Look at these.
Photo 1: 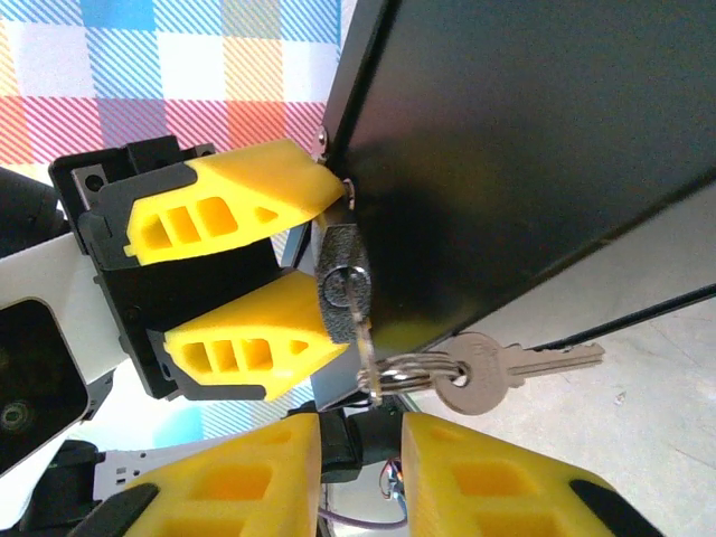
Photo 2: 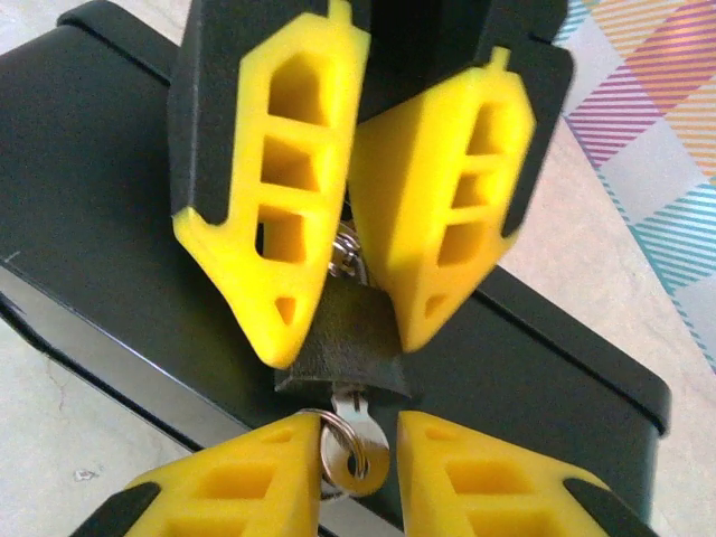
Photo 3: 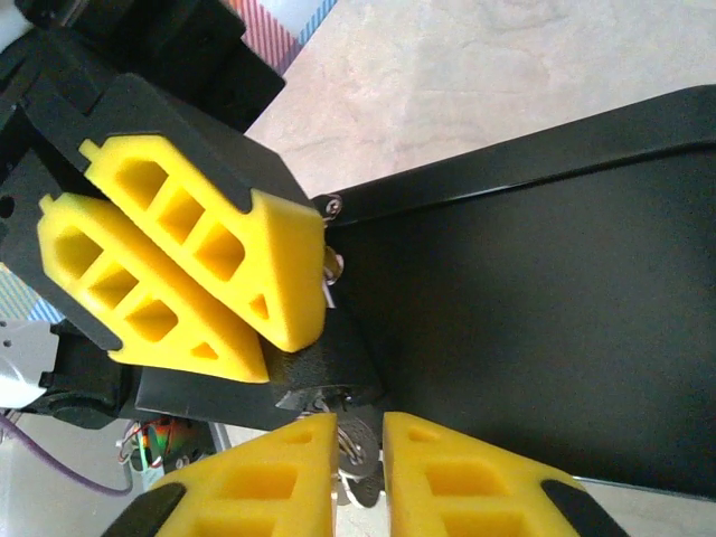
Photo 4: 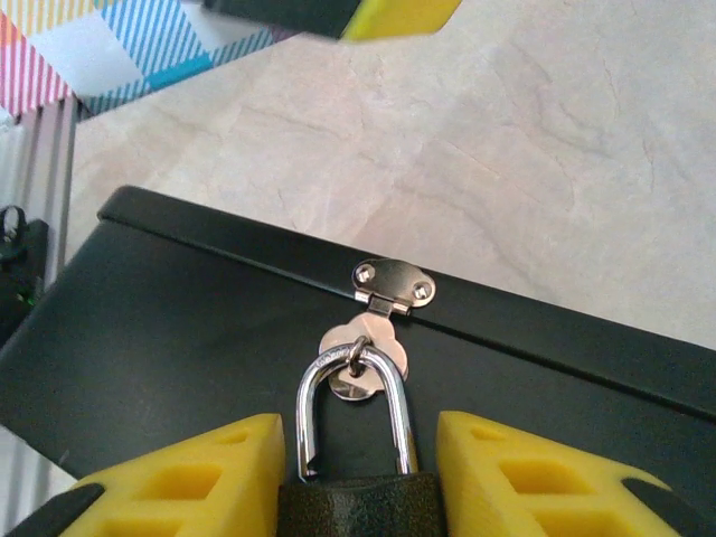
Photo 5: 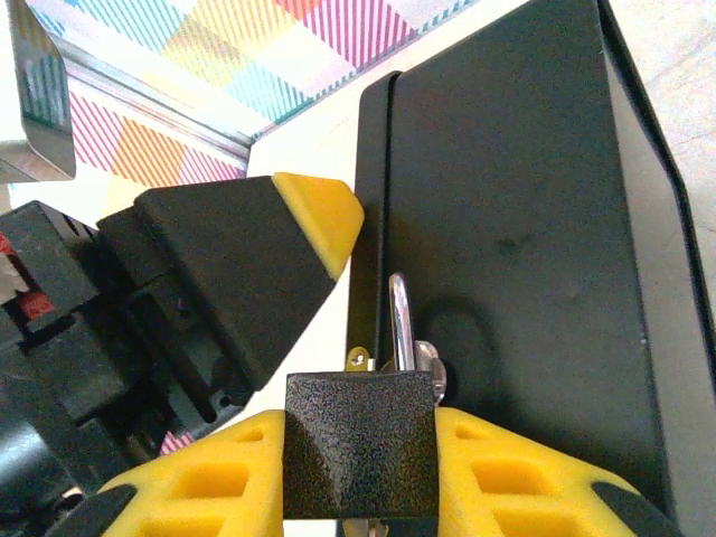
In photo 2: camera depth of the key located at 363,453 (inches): 3.5
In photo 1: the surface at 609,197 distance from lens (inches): 2.5
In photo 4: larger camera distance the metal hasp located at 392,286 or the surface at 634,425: metal hasp located at 392,286
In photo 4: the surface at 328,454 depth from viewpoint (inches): 4.0
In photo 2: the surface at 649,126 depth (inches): 19.7
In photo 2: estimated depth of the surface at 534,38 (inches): 3.3
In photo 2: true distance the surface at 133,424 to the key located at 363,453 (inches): 8.1
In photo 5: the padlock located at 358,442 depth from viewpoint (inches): 3.3
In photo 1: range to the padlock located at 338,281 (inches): 4.2
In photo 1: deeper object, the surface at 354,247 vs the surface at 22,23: surface at 22,23
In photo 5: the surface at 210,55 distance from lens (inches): 20.9
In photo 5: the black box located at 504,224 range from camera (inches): 4.6
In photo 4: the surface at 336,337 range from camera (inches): 4.4
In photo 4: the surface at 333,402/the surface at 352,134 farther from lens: surface at 352,134
